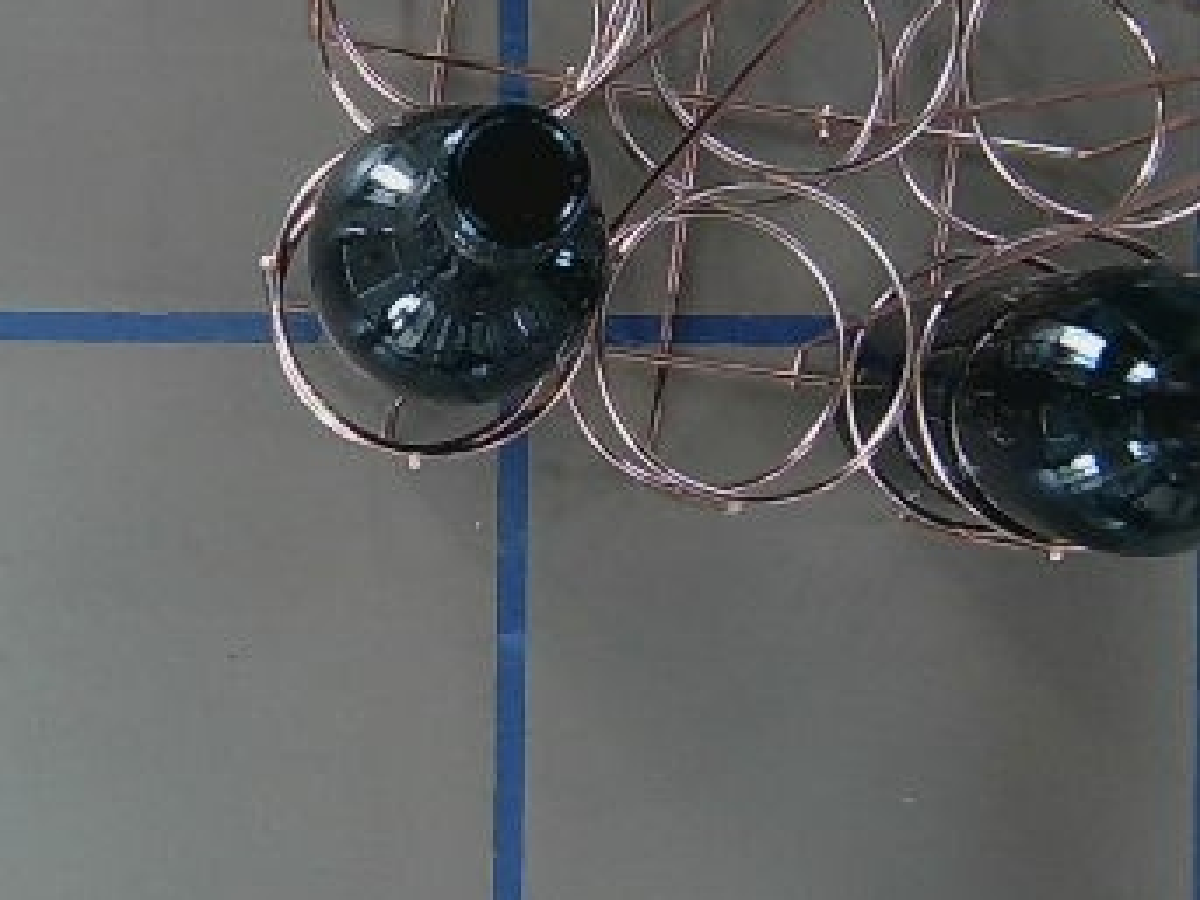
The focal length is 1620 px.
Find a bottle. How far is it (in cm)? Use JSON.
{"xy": [460, 225], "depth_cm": 28.6}
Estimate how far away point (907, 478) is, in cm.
48.3
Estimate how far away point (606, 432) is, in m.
0.539
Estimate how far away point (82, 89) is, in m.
0.534
